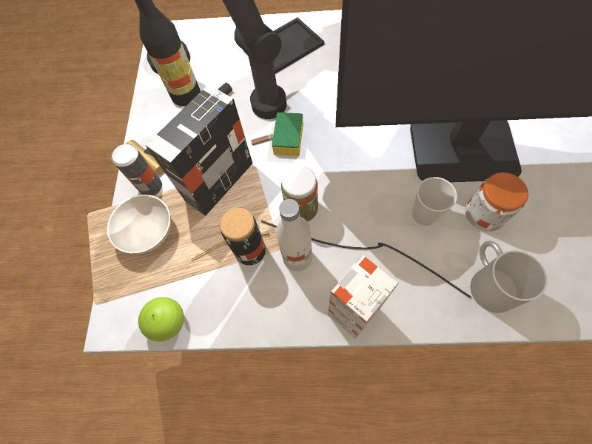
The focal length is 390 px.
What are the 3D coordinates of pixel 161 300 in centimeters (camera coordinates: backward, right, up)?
(-70.1, -24.4, -14.3)

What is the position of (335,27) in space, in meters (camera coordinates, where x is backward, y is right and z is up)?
(-1.043, 0.107, 0.527)

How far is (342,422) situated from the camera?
1.366 m

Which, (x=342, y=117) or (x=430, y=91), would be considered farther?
(x=342, y=117)

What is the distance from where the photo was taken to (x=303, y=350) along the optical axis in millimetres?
1471

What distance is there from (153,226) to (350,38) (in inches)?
21.29

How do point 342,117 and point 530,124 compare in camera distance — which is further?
point 530,124

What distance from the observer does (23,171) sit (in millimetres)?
1879

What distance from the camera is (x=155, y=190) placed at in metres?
0.848

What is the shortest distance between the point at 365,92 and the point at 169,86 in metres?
0.481

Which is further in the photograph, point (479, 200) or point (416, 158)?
point (416, 158)

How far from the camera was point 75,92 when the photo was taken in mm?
2067

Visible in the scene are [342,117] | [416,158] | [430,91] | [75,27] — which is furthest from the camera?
[75,27]

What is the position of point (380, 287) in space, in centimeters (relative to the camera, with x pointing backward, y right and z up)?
(-55.7, 12.2, -9.5)

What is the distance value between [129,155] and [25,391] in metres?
1.274

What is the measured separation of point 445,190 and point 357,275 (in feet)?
1.003

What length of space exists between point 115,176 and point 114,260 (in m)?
1.174

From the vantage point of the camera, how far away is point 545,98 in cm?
71.2

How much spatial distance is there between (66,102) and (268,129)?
1.658 meters

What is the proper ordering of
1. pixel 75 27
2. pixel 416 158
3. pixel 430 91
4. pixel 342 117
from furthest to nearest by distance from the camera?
pixel 75 27, pixel 416 158, pixel 342 117, pixel 430 91

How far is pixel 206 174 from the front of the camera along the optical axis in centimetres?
74.8

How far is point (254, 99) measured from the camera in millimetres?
913

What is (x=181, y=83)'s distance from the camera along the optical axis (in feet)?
2.947
